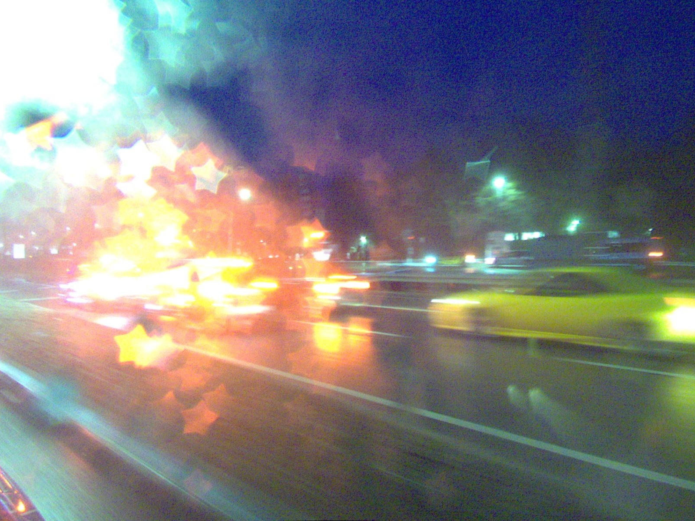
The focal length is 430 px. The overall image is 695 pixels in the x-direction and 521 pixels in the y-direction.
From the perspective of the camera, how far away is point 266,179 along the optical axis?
7532cm

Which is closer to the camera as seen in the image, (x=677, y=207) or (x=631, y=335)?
(x=631, y=335)

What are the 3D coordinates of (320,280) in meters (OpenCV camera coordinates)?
(-0.71, 0.51, 11.27)

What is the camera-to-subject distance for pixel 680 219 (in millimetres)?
20355

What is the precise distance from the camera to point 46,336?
7.96 m

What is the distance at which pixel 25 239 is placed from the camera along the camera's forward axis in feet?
204

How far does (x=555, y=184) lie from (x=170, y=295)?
47356 millimetres

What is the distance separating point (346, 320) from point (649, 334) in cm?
596

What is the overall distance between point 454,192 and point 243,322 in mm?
44007

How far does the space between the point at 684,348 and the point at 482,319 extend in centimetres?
288

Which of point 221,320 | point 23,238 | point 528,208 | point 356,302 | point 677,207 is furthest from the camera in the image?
point 23,238

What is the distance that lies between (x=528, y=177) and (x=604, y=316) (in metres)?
44.0

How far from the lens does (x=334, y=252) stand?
74.6ft

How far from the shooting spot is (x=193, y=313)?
349 inches

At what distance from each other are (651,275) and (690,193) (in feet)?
60.3

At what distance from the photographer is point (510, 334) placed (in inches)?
297

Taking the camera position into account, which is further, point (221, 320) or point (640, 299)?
point (221, 320)

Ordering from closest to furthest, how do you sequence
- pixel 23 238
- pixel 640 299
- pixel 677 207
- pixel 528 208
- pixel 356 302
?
pixel 640 299 → pixel 356 302 → pixel 677 207 → pixel 528 208 → pixel 23 238

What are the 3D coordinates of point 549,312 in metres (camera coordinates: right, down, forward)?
(3.27, 0.82, 7.11)

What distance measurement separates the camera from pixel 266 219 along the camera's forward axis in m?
73.3

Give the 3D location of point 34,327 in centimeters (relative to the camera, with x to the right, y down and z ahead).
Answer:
(-662, 138, 902)

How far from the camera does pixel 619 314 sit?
6438 mm

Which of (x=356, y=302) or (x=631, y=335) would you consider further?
(x=356, y=302)
